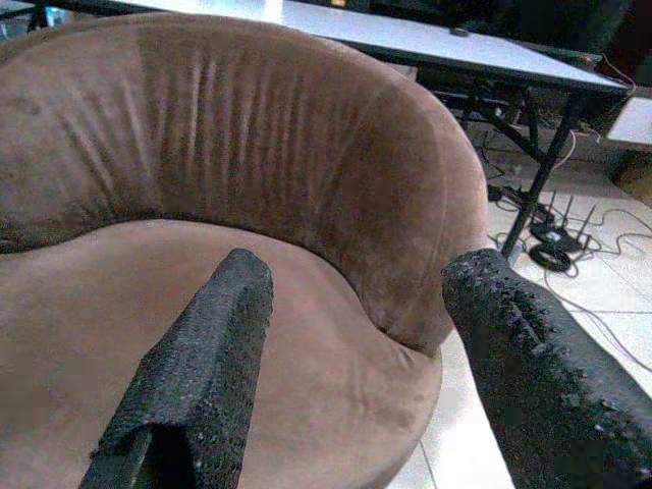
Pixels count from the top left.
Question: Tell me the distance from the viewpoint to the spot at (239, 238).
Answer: 79.6 cm.

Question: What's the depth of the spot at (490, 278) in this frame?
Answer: 9.1 cm.

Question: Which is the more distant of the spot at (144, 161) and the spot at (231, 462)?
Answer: The spot at (144, 161).

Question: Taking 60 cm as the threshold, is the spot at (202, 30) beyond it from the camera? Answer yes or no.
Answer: Yes.

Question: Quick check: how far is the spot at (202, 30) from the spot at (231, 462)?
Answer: 84.5 cm.

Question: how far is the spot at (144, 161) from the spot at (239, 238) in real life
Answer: 22.5 cm.

